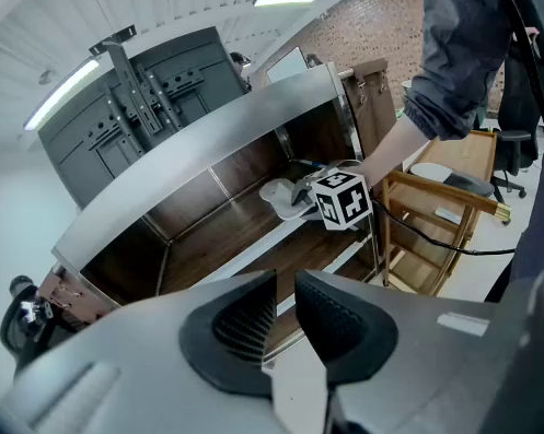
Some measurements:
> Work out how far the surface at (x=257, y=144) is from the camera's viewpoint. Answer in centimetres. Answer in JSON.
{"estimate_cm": 68.3}
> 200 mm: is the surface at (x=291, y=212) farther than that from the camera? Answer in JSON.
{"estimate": true}
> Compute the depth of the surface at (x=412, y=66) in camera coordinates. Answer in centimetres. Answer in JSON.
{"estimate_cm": 142.7}
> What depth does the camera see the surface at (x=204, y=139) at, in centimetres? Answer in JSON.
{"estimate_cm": 25.0}
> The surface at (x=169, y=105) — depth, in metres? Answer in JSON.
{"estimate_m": 0.590}
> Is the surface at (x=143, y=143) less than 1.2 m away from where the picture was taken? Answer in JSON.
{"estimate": true}
